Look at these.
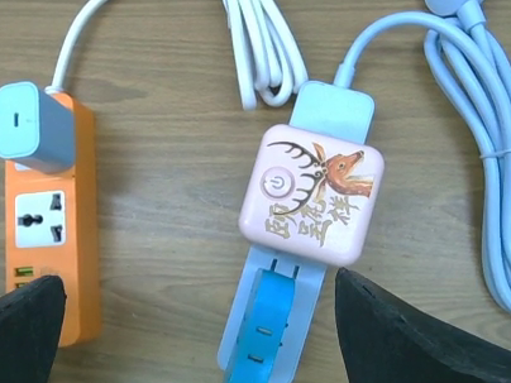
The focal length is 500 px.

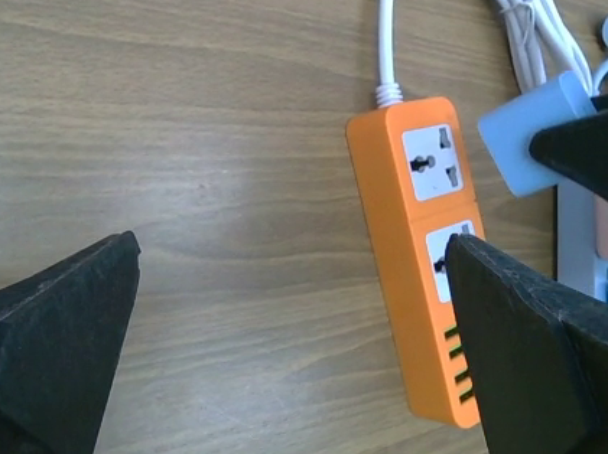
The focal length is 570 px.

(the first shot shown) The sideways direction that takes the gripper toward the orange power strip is left.
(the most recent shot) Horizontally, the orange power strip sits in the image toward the right.
